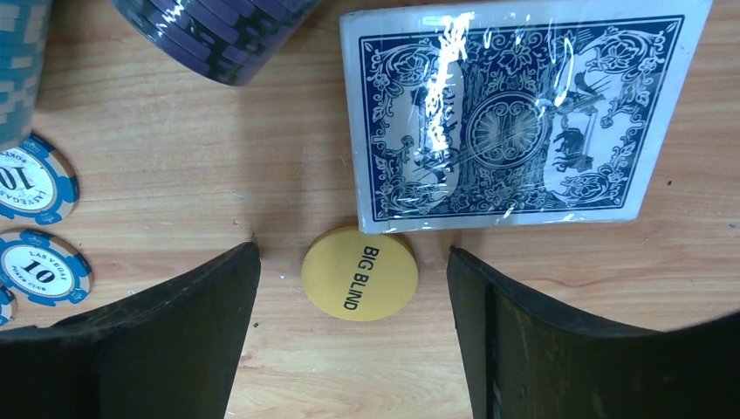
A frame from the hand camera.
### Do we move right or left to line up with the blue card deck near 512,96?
right

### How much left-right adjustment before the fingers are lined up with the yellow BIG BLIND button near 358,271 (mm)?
right: 3

